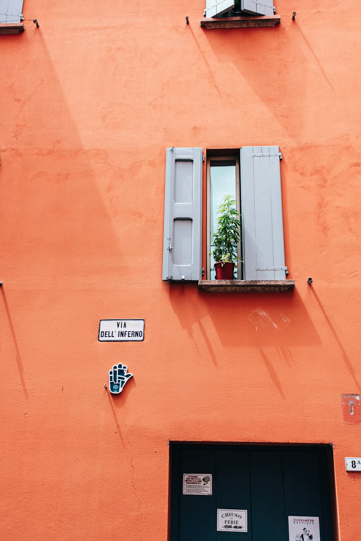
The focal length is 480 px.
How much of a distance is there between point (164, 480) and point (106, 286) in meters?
1.92

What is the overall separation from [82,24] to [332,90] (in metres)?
3.13

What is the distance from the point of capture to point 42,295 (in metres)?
4.93

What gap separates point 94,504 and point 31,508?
1.86 feet

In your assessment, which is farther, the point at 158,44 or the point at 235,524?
the point at 158,44

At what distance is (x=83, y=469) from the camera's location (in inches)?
171

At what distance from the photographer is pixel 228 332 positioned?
184 inches

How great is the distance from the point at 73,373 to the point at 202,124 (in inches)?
120

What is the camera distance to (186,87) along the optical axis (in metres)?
5.63

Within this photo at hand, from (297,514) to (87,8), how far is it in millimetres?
6173

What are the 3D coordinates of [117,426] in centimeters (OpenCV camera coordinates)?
(-59, 145, 445)

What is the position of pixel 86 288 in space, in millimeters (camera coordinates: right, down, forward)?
(-962, 187, 4925)

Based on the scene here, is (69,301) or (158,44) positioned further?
(158,44)

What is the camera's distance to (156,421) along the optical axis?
445 centimetres

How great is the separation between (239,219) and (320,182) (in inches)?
37.0

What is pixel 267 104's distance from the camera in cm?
549

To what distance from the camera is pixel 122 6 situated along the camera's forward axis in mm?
6008

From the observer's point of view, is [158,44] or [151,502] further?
[158,44]

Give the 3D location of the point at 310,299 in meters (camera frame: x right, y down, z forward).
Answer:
(1.27, 0.29, 4.74)

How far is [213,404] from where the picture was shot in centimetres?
446

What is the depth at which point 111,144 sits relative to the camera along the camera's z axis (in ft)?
17.9
